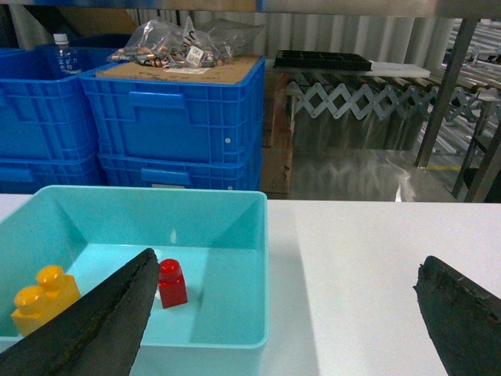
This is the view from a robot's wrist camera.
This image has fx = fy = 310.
### distance gripper fingertips→the small glossy red plastic block? Use a full sentence.
The small glossy red plastic block lies roughly 299 mm from the fingertips.

